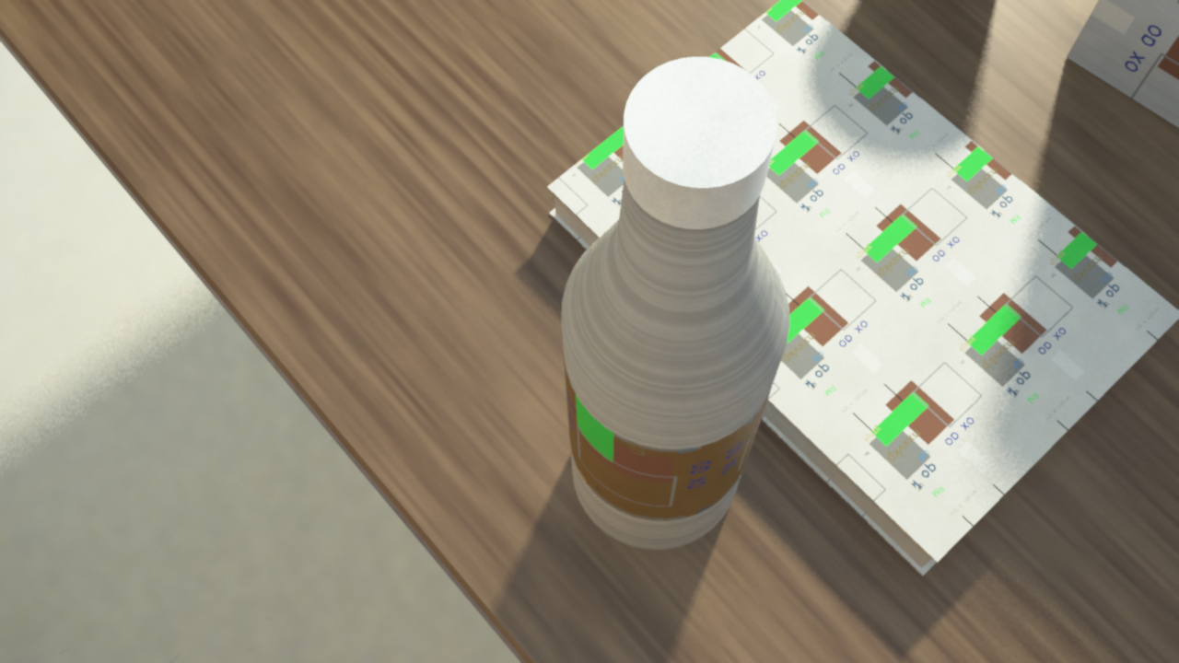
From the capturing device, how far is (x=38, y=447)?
115.3 centimetres

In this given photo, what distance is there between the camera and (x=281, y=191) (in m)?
0.509

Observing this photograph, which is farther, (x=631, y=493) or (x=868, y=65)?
(x=868, y=65)

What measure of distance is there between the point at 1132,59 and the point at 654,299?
308 mm

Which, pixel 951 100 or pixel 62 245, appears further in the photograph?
pixel 62 245

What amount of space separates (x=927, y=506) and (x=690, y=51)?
215 mm

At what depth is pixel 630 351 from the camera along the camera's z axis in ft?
1.017

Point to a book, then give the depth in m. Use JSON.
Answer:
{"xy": [908, 290], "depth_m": 0.466}

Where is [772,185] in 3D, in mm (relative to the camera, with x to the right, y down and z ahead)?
(69, -55, 484)

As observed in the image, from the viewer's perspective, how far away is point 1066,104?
0.522m

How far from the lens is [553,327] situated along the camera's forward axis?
1.591 feet

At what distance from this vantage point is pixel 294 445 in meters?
1.151

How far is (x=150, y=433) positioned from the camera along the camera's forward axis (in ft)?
3.796

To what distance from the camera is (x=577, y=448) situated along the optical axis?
39.8cm

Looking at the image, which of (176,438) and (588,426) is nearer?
(588,426)

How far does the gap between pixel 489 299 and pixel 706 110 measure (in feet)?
0.814

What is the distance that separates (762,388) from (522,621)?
157 mm

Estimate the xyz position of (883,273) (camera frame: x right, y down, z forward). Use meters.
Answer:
(0.108, -0.021, 0.469)
